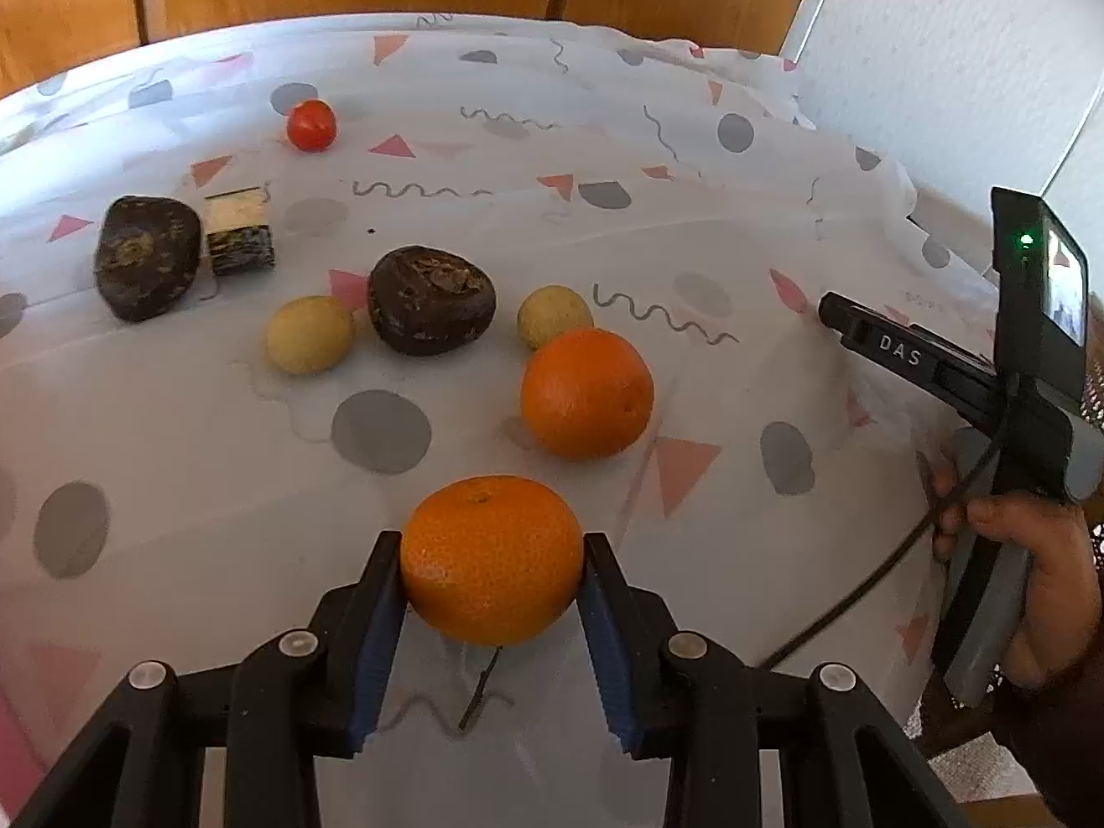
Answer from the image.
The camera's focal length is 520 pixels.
Q: Set the gripper width for the orange: how wide is it?
A: 3.8cm wide.
Q: Say which is nearer to the lens: the patterned tablecloth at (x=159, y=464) or the orange.
A: The orange sits closer.
Q: Do you think the small striped block or the red tomato is closer to the camera?
A: Looks like the small striped block.
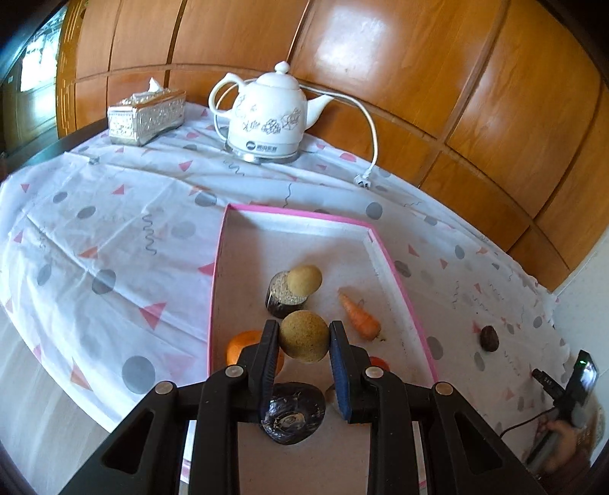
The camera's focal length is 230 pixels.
Q: Set the gripper width for the similar yellow fruit at (x=305, y=279): how wide is it?
A: 2.8cm wide.
Q: Say which is nearer to the lens: the dark round fruit at (x=489, y=337) or the carrot.
A: The carrot sits closer.
Q: Do you think the silver tissue box or the dark wrinkled fruit at (x=293, y=413) is closer to the camera?
A: Looks like the dark wrinkled fruit.
